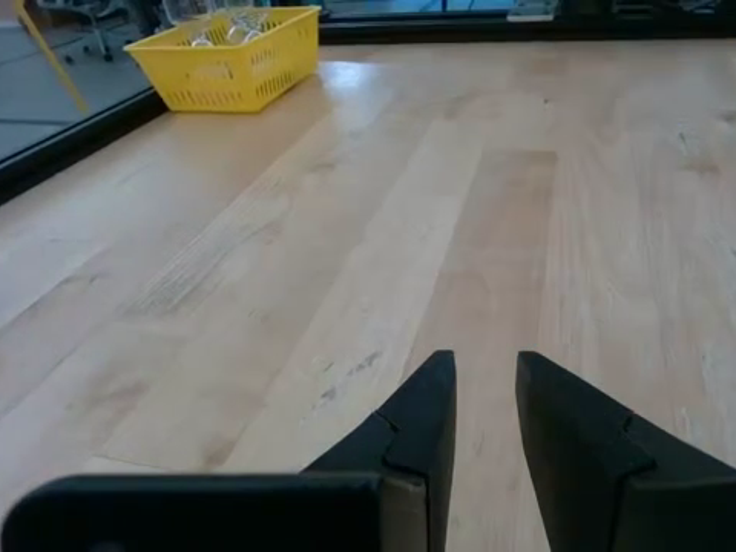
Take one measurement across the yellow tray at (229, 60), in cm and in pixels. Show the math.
True size ≈ 15.5 cm
Edges: (140, 63), (316, 58)
Apparent size = √((316 − 140)² + (63 − 58)²) = 176 px
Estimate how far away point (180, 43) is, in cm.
43.8
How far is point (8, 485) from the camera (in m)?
0.159
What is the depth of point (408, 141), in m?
0.352
